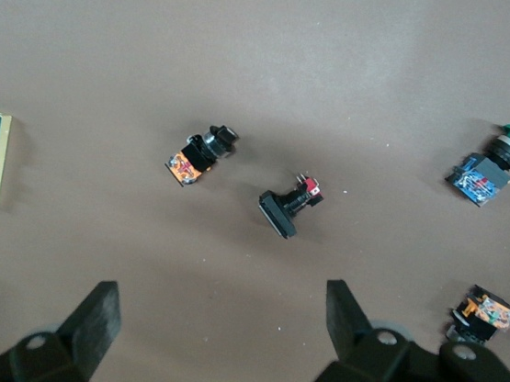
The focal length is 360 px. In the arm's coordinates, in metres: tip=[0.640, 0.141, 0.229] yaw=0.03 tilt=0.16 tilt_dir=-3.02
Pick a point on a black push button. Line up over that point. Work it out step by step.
Black push button: pixel (290, 206)
Spot straight below the gripper: (266, 192)
Gap right in the image ≈ 0.026 m
Gap up in the image ≈ -0.014 m
Image right, in the arm's axes = (cos(yaw), sin(yaw)) = (cos(0.03), sin(0.03)) = (1.000, 0.030)
Image up, in the arm's axes = (-sin(yaw), cos(yaw)) = (-0.030, 1.000)
Move = gap right × image right + gap up × image up = 0.026 × (1.000, 0.030) + (-0.014) × (-0.030, 1.000) = (0.026, -0.013) m
New position = tip + move = (0.640, 0.141) + (0.026, -0.013) = (0.666, 0.128) m
Distance to move = √(0.026² + (-0.013)²) = 0.029 m
Already lined up (within 0.02 m)? 0.029 ≥ 0.02, so no
